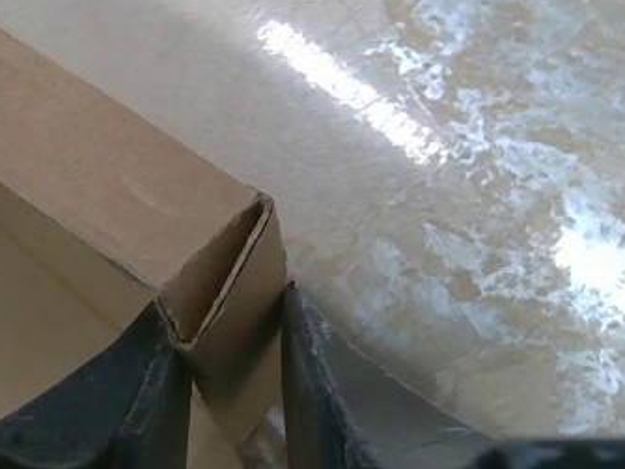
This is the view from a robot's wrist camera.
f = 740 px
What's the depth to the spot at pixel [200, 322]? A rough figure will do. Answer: 12 centimeters
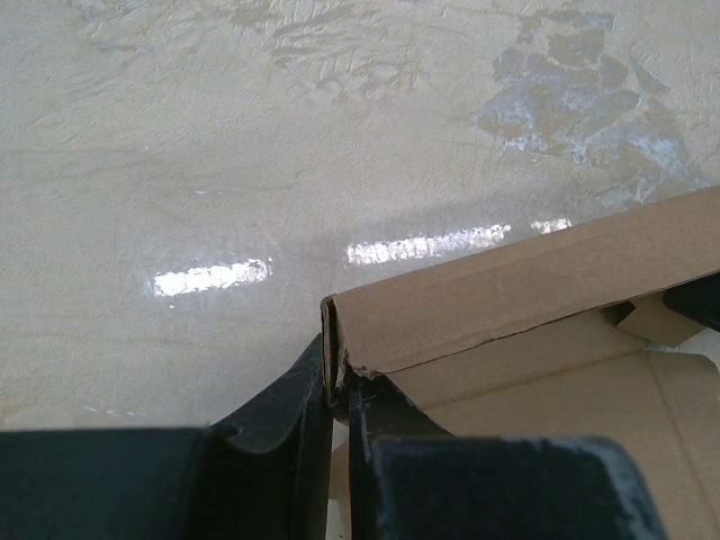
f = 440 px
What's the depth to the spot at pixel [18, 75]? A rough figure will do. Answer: 20 centimeters
